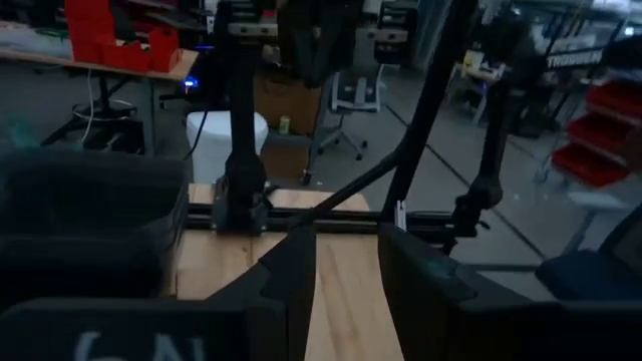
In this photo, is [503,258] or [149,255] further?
[503,258]

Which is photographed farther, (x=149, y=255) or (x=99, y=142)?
(x=99, y=142)

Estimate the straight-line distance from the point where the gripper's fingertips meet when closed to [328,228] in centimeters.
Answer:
72.1

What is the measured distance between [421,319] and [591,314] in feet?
0.14

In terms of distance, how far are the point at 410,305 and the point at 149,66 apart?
249.2cm

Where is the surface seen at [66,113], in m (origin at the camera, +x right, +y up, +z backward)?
(-2.403, 0.656, -3.011)

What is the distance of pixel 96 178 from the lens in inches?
16.51

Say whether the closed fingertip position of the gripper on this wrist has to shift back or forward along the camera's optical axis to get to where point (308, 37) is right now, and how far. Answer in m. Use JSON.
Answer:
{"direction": "forward", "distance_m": 0.191}

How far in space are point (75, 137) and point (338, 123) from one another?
8.290ft

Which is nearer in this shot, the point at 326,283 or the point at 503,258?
the point at 326,283

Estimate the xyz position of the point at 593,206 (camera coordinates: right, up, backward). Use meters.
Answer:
(1.247, -0.103, -1.482)

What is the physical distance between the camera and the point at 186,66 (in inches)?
92.94

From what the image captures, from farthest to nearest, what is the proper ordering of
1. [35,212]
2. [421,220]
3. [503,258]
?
[503,258] → [421,220] → [35,212]

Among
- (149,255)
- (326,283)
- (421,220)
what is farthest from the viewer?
(421,220)

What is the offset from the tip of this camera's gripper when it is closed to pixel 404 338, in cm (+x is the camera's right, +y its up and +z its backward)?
(1.1, -2.1, 2.6)

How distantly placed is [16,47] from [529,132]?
5799 millimetres

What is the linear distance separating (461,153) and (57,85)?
4793 mm

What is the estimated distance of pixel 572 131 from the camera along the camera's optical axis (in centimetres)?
354.3

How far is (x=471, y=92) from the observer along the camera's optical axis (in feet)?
18.60

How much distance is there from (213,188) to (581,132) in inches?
160.89

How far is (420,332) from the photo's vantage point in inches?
2.92

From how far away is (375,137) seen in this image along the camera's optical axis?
4183 mm

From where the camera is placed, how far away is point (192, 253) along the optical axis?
26.35 inches

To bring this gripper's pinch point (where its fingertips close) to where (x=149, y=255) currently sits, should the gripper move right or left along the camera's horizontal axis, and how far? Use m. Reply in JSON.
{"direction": "left", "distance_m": 0.188}

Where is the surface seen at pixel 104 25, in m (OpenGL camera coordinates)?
(-1.314, 0.954, -1.935)

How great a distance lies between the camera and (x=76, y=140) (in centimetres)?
263.1

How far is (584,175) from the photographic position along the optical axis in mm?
3368
